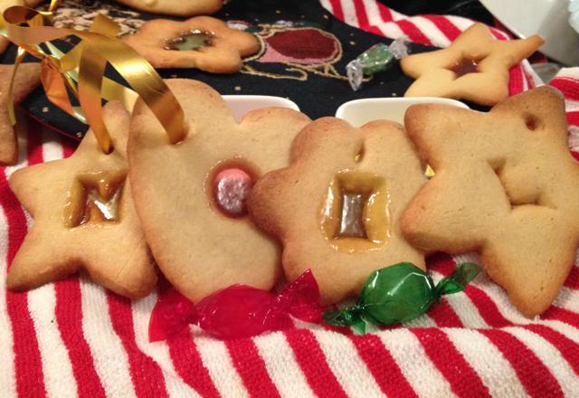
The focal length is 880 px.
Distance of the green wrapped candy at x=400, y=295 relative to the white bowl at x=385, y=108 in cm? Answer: 12.4 centimetres
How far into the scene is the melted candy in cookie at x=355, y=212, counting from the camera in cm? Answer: 34.8 centimetres
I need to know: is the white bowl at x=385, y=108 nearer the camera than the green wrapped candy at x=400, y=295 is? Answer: no
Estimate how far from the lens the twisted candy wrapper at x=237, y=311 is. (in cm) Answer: 32.4 centimetres
